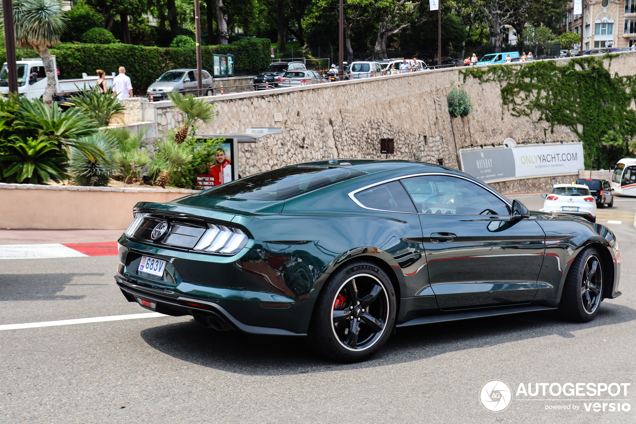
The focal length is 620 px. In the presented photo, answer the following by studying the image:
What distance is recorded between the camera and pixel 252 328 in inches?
161

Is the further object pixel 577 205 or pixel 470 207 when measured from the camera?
pixel 577 205

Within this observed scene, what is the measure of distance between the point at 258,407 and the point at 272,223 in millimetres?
1199

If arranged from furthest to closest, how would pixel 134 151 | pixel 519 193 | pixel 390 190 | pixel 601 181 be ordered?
1. pixel 519 193
2. pixel 601 181
3. pixel 134 151
4. pixel 390 190

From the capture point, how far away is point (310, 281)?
4.15 m

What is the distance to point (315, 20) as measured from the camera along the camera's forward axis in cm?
5162

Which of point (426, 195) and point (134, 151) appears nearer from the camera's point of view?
point (426, 195)

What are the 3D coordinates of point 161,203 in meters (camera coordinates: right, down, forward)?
(-1.13, -0.06, 4.50)

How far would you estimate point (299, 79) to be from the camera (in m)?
28.0

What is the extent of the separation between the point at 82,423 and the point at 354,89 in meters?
29.7

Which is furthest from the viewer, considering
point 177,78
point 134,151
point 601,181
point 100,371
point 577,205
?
point 601,181

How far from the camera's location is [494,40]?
6806 centimetres

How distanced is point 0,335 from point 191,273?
1.80 metres

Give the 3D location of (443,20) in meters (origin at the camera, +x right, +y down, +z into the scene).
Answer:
(13.21, -20.06, 65.25)

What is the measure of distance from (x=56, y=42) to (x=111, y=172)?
15.3 metres

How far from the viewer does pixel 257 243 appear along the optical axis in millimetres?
4055

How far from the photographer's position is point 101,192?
39.2 feet

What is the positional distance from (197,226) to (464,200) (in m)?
2.36

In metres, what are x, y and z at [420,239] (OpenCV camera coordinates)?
(0.78, 0.21, 4.76)

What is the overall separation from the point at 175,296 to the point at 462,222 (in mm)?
2386

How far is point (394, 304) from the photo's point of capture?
4613 millimetres

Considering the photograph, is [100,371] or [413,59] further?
[413,59]

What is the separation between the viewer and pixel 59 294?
6.25m
